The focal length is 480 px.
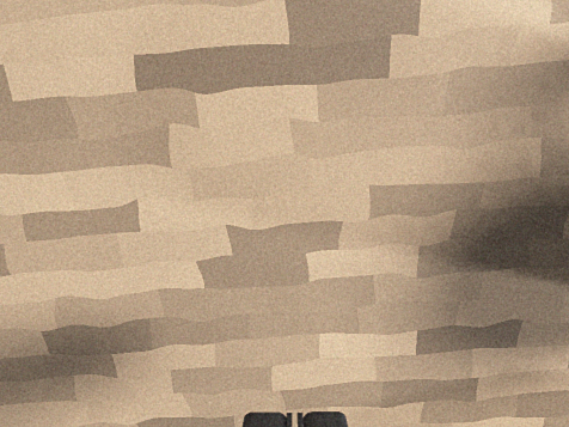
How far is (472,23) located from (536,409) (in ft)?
0.482

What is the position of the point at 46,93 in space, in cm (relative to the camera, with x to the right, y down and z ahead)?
(-6.9, -3.5, 14.1)

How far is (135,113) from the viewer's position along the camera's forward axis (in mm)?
143

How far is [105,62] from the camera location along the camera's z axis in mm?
138

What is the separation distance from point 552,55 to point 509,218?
5.1 centimetres

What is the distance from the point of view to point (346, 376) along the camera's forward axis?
0.181 m

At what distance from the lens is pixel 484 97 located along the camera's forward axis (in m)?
0.145

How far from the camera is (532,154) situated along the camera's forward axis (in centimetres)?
15.2

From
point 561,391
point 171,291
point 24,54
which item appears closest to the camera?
point 24,54

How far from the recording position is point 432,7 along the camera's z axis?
5.34 inches

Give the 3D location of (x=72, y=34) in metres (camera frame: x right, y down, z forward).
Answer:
(-0.059, -0.050, 0.135)

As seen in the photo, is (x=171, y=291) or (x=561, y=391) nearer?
(x=171, y=291)

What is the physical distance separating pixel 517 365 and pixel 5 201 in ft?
0.614

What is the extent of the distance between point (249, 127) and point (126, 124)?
37mm

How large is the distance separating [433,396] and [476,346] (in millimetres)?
26

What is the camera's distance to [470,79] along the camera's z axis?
0.470ft

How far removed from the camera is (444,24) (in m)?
0.137

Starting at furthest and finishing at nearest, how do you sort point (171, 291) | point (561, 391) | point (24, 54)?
point (561, 391), point (171, 291), point (24, 54)

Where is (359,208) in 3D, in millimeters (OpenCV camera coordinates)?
(24, -2, 157)

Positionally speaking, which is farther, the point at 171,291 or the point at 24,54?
the point at 171,291

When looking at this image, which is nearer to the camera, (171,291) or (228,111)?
(228,111)

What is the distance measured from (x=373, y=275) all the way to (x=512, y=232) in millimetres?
48

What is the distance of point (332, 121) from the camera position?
0.146 m
